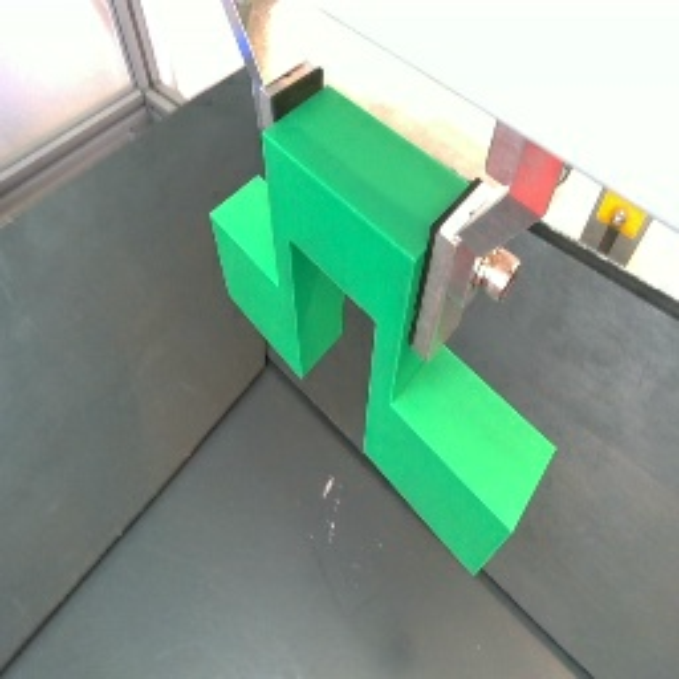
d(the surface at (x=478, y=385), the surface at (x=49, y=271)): 13.3 inches
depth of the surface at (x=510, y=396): 13.2 inches
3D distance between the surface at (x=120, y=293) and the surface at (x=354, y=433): 9.2 inches
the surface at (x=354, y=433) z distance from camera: 15.7 inches
